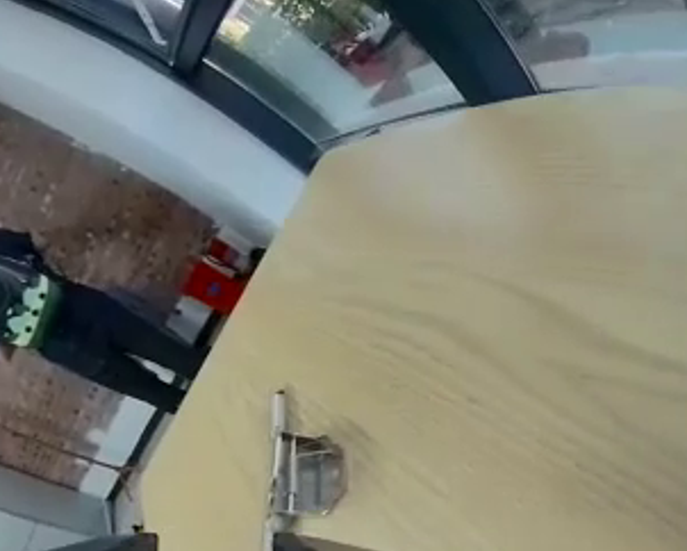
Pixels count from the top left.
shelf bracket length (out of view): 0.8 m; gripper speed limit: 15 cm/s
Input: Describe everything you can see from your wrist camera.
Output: A pale wood-grain surface fills most of the view, with a metal-framed object holding a clear, greyish part resting on it. On the left, a person in dark clothes with something green at the waist stands on a brown floor, near some red and white items. Dark-framed windows run along the top, and the whole view is tilted.
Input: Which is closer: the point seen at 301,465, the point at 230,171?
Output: point seen at 301,465
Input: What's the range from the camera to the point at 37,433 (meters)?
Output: 1.78
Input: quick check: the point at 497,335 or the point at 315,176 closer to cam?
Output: point at 497,335
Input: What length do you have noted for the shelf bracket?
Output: 0.8 m
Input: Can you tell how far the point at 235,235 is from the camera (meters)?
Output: 2.42
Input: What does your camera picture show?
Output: It shows a light wood-grain table with a metal and clear object on it, next to dark-framed windows, with part of a person visible on the left.
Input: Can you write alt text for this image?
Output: Tilted view of a light wooden tabletop with a metal-framed object on it, beside windows and a person in dark clothes.
